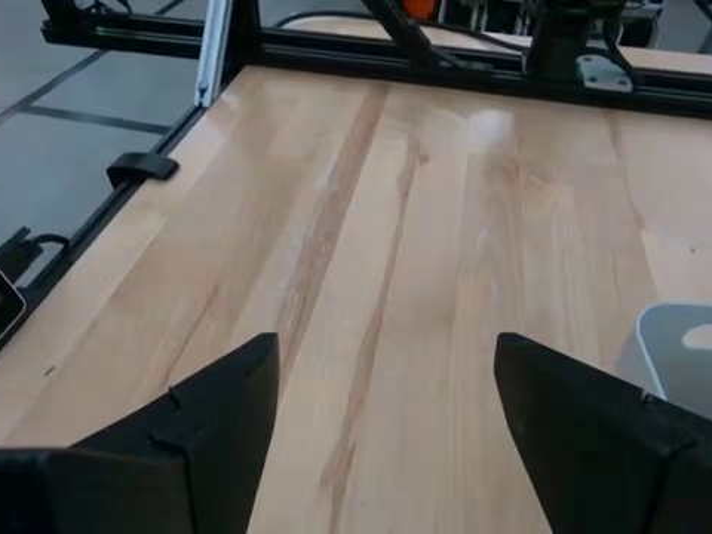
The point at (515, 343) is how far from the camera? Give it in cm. 9.9 centimetres
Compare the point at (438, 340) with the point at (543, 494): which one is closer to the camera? the point at (543, 494)
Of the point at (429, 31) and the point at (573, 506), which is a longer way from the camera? the point at (429, 31)
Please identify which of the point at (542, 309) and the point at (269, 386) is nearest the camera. the point at (269, 386)
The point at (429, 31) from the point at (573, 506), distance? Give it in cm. 65.4 centimetres
